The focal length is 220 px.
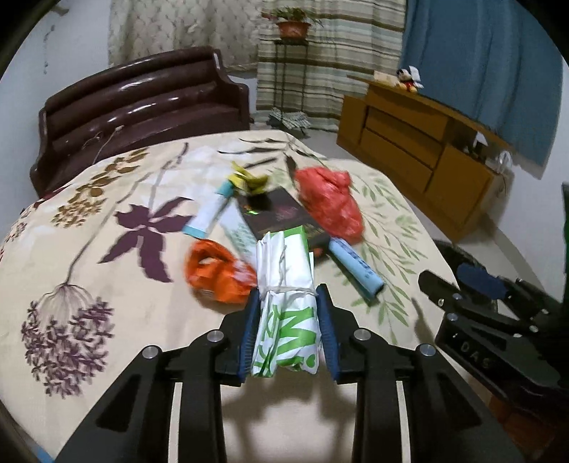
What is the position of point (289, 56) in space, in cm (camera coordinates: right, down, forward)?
(4.1, -161.3, 155.7)

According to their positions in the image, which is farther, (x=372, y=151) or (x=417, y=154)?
(x=372, y=151)

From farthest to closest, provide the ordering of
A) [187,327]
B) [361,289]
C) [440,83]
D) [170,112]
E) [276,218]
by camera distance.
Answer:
[170,112]
[440,83]
[276,218]
[361,289]
[187,327]

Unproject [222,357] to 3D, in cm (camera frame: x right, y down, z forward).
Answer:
(-2.2, 4.4, 6.6)

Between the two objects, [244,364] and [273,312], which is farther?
[273,312]

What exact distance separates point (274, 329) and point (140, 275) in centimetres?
14.9

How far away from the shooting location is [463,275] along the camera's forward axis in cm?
15.2

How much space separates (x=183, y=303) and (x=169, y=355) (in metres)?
0.10

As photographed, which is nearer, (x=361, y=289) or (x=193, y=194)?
(x=361, y=289)

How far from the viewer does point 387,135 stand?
1.31 meters

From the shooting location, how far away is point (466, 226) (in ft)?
3.10

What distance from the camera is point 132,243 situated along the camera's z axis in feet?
0.63

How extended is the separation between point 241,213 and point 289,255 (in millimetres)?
104

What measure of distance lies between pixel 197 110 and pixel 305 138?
1.02 metres

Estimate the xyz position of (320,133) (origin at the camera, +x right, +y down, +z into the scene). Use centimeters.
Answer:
(36.3, -100.3, 208.5)

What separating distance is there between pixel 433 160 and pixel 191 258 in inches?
53.74

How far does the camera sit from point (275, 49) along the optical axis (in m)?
1.53

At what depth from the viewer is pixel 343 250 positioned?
0.19m

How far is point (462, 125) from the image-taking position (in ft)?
2.75

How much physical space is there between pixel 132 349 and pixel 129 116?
2010 millimetres

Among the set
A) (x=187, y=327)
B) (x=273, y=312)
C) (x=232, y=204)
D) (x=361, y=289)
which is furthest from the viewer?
(x=232, y=204)

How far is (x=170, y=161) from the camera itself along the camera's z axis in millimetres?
347

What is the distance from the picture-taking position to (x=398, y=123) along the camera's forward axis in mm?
1180
